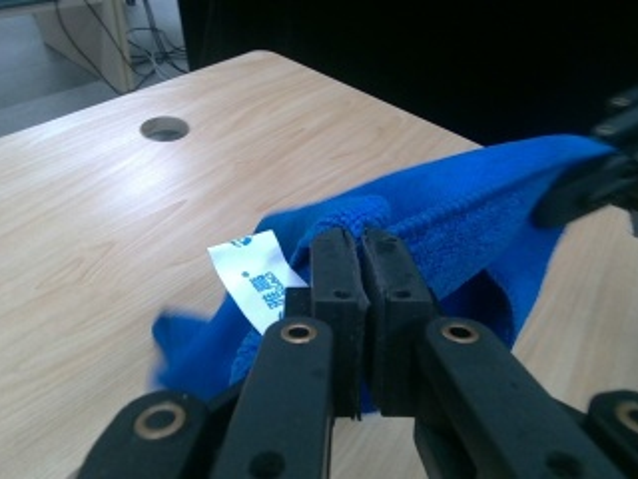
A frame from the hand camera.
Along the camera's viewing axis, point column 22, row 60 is 165.1 cm out.
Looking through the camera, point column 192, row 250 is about 33.8 cm away.
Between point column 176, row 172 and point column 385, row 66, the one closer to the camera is point column 176, row 172.
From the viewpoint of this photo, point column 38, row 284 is 29.5 cm away.
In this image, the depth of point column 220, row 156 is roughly 43.0 cm.
